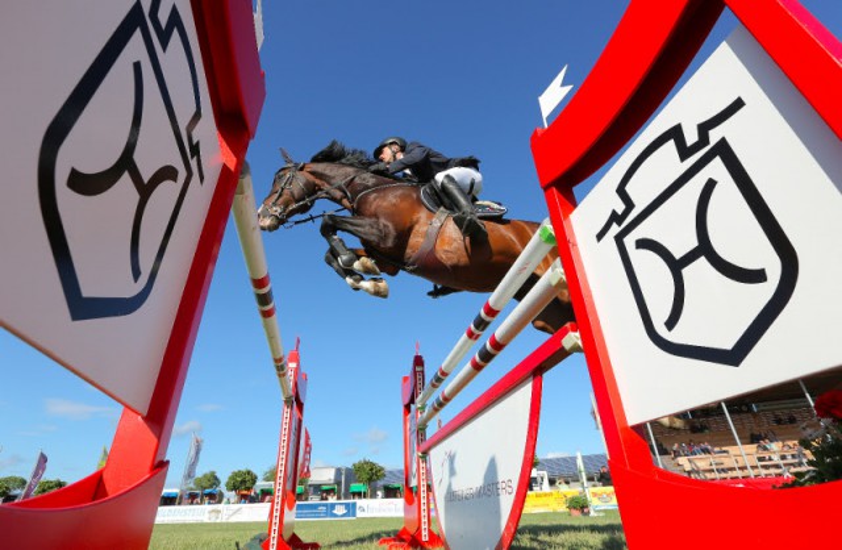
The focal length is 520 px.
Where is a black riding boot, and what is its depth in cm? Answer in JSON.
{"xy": [462, 209], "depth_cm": 359.2}
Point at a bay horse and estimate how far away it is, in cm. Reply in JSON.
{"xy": [400, 230], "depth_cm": 390.1}
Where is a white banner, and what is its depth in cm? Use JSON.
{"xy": [717, 241], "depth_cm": 129.0}
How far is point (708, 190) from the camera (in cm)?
130.8
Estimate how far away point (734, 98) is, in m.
1.268
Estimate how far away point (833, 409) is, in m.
1.618
